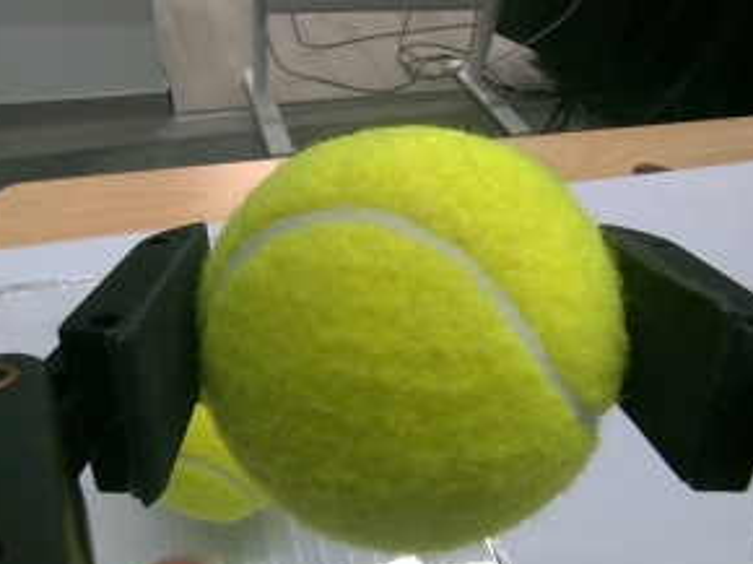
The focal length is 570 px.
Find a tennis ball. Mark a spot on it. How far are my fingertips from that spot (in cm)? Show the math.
Where the fingertips would meet: at (388, 287), depth ≈ 10.8 cm
Tennis ball: at (414, 339), depth ≈ 7.6 cm
Forward = object depth - fingertip depth = 7.6 - 10.8 = -3.2 cm
Right of the fingertips ≈ 0.2 cm
Down from the fingertips ≈ 0.8 cm
Distance = √(forward² + right² + down²) = √((-3.2)² + 0.2² + 0.8²) = 3.3 cm
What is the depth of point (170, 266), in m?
0.091
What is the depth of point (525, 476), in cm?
8.2
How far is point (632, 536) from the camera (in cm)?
25.7
